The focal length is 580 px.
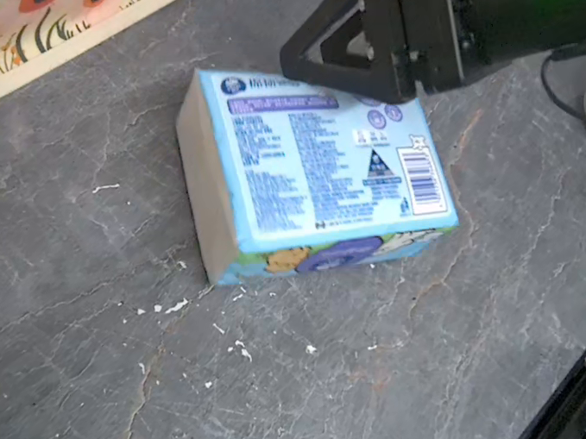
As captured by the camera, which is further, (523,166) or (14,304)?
(523,166)

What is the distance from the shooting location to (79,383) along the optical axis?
0.27 m

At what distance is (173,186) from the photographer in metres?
0.33

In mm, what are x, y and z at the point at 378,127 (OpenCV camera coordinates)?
(47, -48, 336)

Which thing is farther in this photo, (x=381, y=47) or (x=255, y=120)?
(x=255, y=120)

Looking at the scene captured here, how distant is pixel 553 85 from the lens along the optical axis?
528 mm

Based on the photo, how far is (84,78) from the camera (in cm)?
33.7

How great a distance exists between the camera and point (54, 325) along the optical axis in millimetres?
272

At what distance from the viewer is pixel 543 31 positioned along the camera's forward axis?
0.26 meters

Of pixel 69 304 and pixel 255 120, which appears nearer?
pixel 69 304

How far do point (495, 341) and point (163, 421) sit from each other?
8.63 inches

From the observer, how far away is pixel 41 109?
318 mm

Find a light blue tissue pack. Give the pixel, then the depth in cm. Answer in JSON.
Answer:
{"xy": [318, 168], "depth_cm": 30.1}

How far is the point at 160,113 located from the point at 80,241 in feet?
0.31

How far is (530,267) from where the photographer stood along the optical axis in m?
0.42

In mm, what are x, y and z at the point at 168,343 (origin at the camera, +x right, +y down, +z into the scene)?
(-65, 60, 291)

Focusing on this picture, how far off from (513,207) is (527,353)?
10.4 cm

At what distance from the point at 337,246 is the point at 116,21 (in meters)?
0.20
